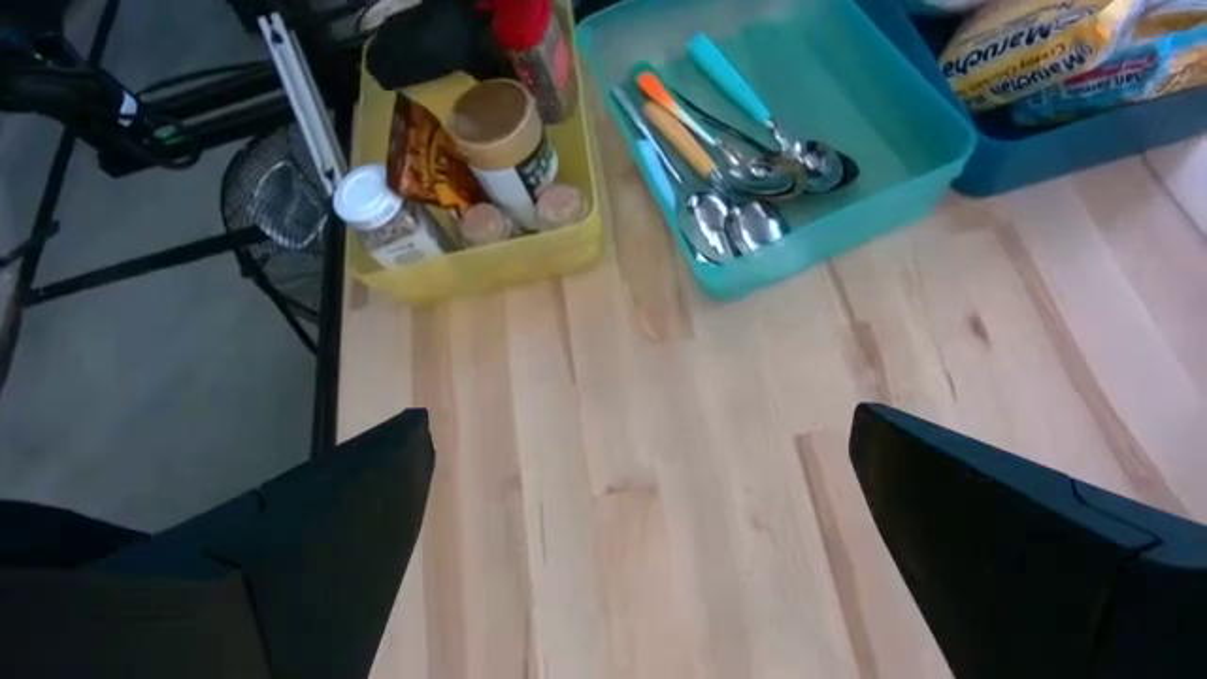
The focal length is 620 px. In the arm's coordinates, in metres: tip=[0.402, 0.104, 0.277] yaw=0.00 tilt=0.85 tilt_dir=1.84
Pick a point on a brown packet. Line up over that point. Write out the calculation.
Brown packet: at (432, 168)
Where the gripper would land: (759, 576)
Gap right in the picture ≈ -0.186 m
Gap up in the picture ≈ 0.259 m
Picture right, in the arm's axes = (cos(yaw), sin(yaw)) = (cos(0.00), sin(0.00)) = (1.000, 0.000)
Picture up, in the arm's axes = (-sin(yaw), cos(yaw)) = (0.000, 1.000)
Move = gap right * picture right + gap up * picture up = -0.186 * (1.000, 0.000) + 0.259 * (0.000, 1.000) = (-0.186, 0.259) m
Goal = tip + move = (0.402, 0.104) + (-0.186, 0.259) = (0.216, 0.363) m
Distance to move = sqrt((-0.186)^2 + 0.259^2) = 0.319 m
Lined up before moving (within 0.02 m)? 0.319 >= 0.02, so no
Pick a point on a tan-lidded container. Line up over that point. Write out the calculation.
Tan-lidded container: at (495, 125)
Where the gripper would land: (759, 576)
Gap right in the picture ≈ -0.127 m
Gap up in the picture ≈ 0.258 m
Picture right, in the arm's axes = (cos(yaw), sin(yaw)) = (cos(0.00), sin(0.00)) = (1.000, 0.000)
Picture up, in the arm's axes = (-sin(yaw), cos(yaw)) = (0.000, 1.000)
Move = gap right * picture right + gap up * picture up = -0.127 * (1.000, 0.000) + 0.258 * (0.000, 1.000) = (-0.127, 0.258) m
Goal = tip + move = (0.402, 0.104) + (-0.127, 0.258) = (0.275, 0.362) m
Distance to move = sqrt((-0.127)^2 + 0.258^2) = 0.288 m
Lined up before moving (within 0.02 m)? 0.288 >= 0.02, so no
